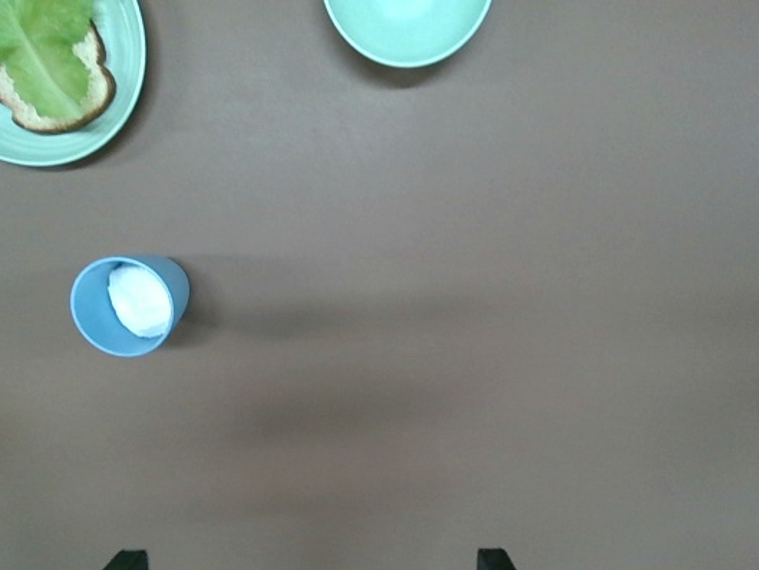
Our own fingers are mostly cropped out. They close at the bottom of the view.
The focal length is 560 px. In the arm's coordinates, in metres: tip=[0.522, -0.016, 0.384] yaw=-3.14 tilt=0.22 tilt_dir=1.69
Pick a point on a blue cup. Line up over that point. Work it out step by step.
Blue cup: pixel (98, 323)
Spot straight below the gripper: (328, 292)
Gap right in the image ≈ -0.189 m
Gap up in the image ≈ -0.005 m
Image right, in the arm's axes = (cos(yaw), sin(yaw)) = (cos(-3.14), sin(-3.14)) = (-1.000, -0.002)
Image up, in the arm's axes = (-sin(yaw), cos(yaw)) = (0.002, -1.000)
Move = gap right * image right + gap up * image up = -0.189 * (-1.000, -0.002) + (-0.005) * (0.002, -1.000) = (0.189, 0.005) m
Target = tip + move = (0.522, -0.016) + (0.189, 0.005) = (0.711, -0.011) m
Length of the move = sqrt(0.189^2 + 0.005^2) = 0.189 m
Lined up before moving (within 0.02 m)? 0.189 >= 0.02, so no
